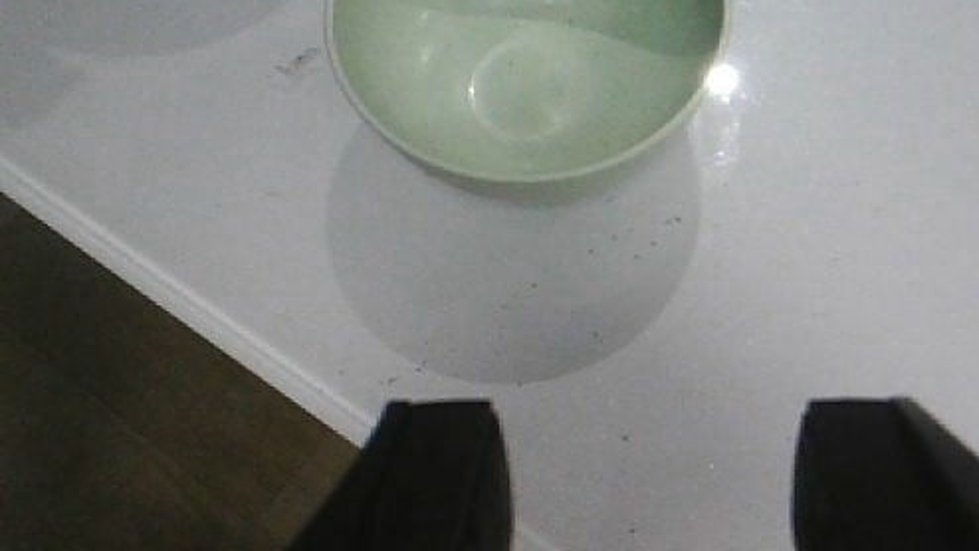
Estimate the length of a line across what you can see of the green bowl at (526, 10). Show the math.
Physical size ~ 12.8 cm
Opposite edges: (327, 17), (724, 17)
Apparent size = 724 - 327 = 397 px
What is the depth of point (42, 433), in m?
1.053
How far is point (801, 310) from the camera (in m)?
0.347
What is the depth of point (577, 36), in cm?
38.5
